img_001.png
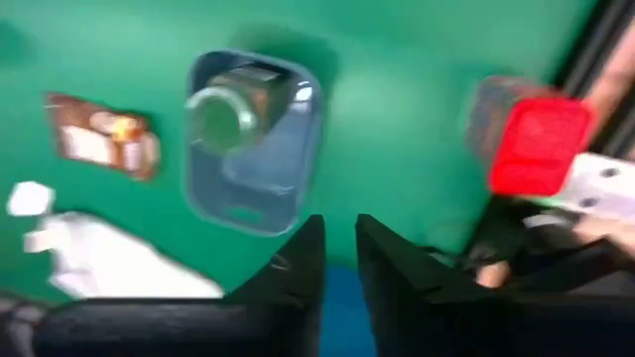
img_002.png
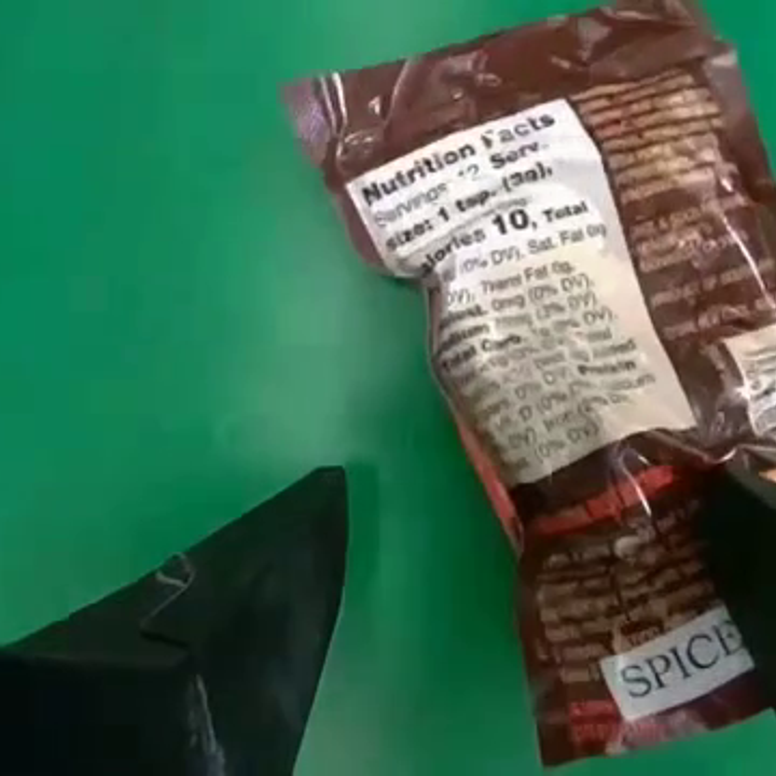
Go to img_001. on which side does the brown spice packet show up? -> left
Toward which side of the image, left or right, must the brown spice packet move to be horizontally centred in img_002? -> left
